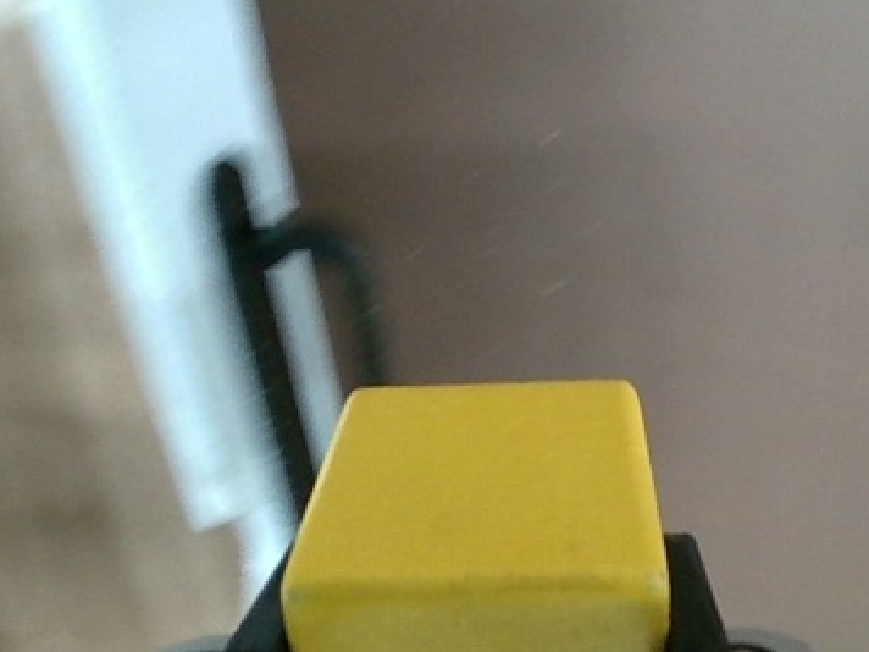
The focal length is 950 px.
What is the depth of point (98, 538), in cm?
29.7
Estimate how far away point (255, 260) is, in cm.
25.1
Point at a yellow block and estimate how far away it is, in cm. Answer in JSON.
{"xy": [477, 582], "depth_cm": 12.3}
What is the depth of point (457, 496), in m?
0.137
